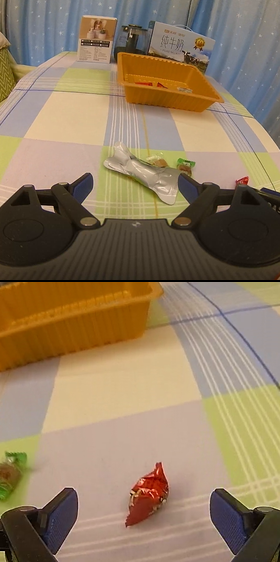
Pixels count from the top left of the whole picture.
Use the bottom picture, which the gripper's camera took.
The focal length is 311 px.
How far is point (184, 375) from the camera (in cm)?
30.1
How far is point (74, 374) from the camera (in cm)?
33.8
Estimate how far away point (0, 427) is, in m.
0.288
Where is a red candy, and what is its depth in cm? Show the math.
Pixel: (147, 493)
Edges: (134, 483), (157, 510)
Size in pixels = √((157 − 134)² + (510 − 483)²) = 35 px
Actual size ≈ 2.1 cm
Distance = focal length × actual size / size in pixels = 311 × 2.1 / 35 = 18.7 cm
